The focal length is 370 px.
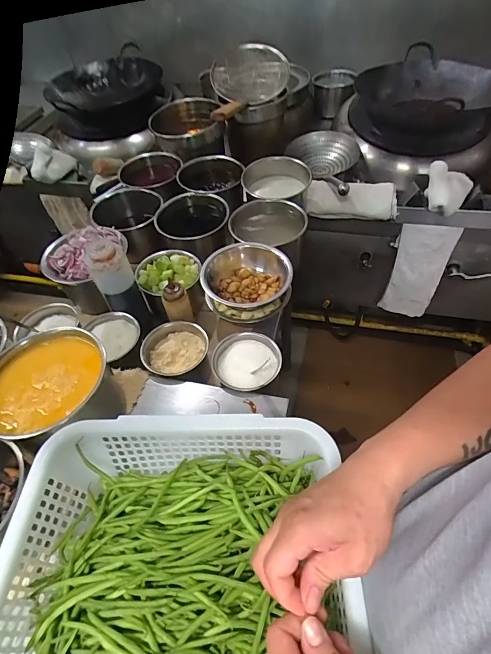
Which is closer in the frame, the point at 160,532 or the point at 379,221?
the point at 160,532

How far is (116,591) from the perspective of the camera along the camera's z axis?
373 mm

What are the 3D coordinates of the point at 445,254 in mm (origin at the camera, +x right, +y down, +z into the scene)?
(567, -205, 1042)

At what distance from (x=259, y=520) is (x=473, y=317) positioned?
1144 millimetres

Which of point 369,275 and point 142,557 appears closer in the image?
point 142,557

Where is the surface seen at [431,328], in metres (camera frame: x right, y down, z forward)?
(0.752, 0.008, 1.486)

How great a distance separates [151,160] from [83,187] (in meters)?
0.298

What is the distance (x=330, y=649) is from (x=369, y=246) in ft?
3.291

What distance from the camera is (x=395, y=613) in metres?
0.278

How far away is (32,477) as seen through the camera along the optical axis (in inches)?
16.18

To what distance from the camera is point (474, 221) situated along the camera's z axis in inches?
37.35

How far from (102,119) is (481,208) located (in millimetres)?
1210

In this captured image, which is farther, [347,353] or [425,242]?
[347,353]

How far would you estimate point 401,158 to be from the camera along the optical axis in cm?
107.3

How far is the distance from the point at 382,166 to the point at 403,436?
3.416 feet

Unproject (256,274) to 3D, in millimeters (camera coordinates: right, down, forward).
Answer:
(23, -108, 753)

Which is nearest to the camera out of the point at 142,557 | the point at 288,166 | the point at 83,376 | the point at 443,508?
the point at 443,508

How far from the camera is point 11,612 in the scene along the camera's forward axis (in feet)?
1.185

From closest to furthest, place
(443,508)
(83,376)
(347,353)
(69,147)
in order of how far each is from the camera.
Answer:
(443,508) → (83,376) → (69,147) → (347,353)

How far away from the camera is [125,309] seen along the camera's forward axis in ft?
2.322

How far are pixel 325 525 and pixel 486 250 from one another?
1.000 metres

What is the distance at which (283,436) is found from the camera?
0.441 m

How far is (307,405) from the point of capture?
1.394 metres
